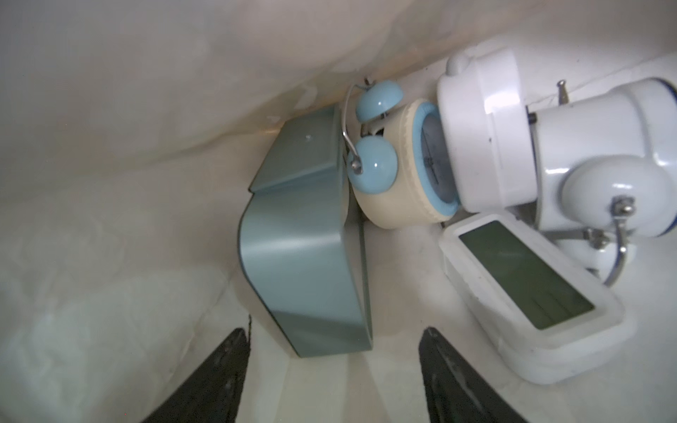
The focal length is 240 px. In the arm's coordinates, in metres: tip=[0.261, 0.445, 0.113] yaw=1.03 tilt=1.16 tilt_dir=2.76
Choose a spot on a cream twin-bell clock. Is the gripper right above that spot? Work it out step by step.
Cream twin-bell clock: pixel (399, 190)
Where the gripper would land: (367, 364)
Gap right in the image ≈ 0.036 m
Gap up in the image ≈ 0.084 m
Image right, in the arm's axes = (cos(yaw), sin(yaw)) = (cos(1.03), sin(1.03)) = (0.515, 0.857)
Image up, in the arm's axes = (-sin(yaw), cos(yaw)) = (-0.857, 0.515)
Move = gap right * image right + gap up * image up = 0.036 * (0.515, 0.857) + 0.084 * (-0.857, 0.515) = (-0.053, 0.074) m
Target = tip + move = (0.261, 0.445) + (-0.053, 0.074) = (0.208, 0.519) m
Length of the move = sqrt((-0.053)^2 + 0.074^2) = 0.091 m
Lined up (within 0.02 m)? 0.091 >= 0.02, so no
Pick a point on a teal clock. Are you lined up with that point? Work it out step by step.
Teal clock: pixel (304, 256)
Where the gripper would land: (367, 364)
Gap right in the image ≈ -0.005 m
Gap up in the image ≈ 0.025 m
Image right, in the arm's axes = (cos(yaw), sin(yaw)) = (cos(1.03), sin(1.03)) = (0.515, 0.857)
Image up, in the arm's axes = (-sin(yaw), cos(yaw)) = (-0.857, 0.515)
Move = gap right * image right + gap up * image up = -0.005 * (0.515, 0.857) + 0.025 * (-0.857, 0.515) = (-0.024, 0.009) m
Target = tip + move = (0.261, 0.445) + (-0.024, 0.009) = (0.237, 0.454) m
Length of the move = sqrt((-0.024)^2 + 0.009^2) = 0.026 m
Lined up (within 0.02 m)? 0.026 >= 0.02, so no
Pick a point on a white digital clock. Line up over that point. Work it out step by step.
White digital clock: pixel (524, 289)
Where the gripper would land: (367, 364)
Gap right in the image ≈ 0.086 m
Gap up in the image ≈ 0.027 m
Image right, in the arm's axes = (cos(yaw), sin(yaw)) = (cos(1.03), sin(1.03)) = (0.515, 0.857)
Image up, in the arm's axes = (-sin(yaw), cos(yaw)) = (-0.857, 0.515)
Move = gap right * image right + gap up * image up = 0.086 * (0.515, 0.857) + 0.027 * (-0.857, 0.515) = (0.021, 0.088) m
Target = tip + move = (0.261, 0.445) + (0.021, 0.088) = (0.282, 0.533) m
Length of the move = sqrt(0.021^2 + 0.088^2) = 0.090 m
Lined up already (within 0.02 m)? 0.090 >= 0.02, so no
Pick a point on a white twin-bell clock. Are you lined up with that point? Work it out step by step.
White twin-bell clock: pixel (572, 153)
Where the gripper would land: (367, 364)
Gap right in the image ≈ 0.126 m
Gap up in the image ≈ 0.082 m
Image right, in the arm's axes = (cos(yaw), sin(yaw)) = (cos(1.03), sin(1.03)) = (0.515, 0.857)
Image up, in the arm's axes = (-sin(yaw), cos(yaw)) = (-0.857, 0.515)
Move = gap right * image right + gap up * image up = 0.126 * (0.515, 0.857) + 0.082 * (-0.857, 0.515) = (-0.005, 0.150) m
Target = tip + move = (0.261, 0.445) + (-0.005, 0.150) = (0.256, 0.595) m
Length of the move = sqrt((-0.005)^2 + 0.150^2) = 0.150 m
Lined up (within 0.02 m)? 0.150 >= 0.02, so no
